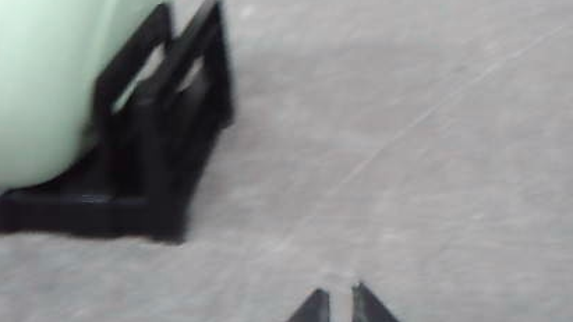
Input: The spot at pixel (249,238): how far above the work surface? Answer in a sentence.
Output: Measured up from the work surface, the spot at pixel (249,238) is at 0 millimeters.
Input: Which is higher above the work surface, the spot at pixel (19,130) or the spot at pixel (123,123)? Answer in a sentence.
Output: Of the spot at pixel (19,130) and the spot at pixel (123,123), the spot at pixel (19,130) is higher.
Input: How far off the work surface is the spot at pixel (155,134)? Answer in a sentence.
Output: Measured up from the work surface, the spot at pixel (155,134) is at 59 millimeters.
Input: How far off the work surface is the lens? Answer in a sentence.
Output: The camera is 206 millimeters above the work surface.
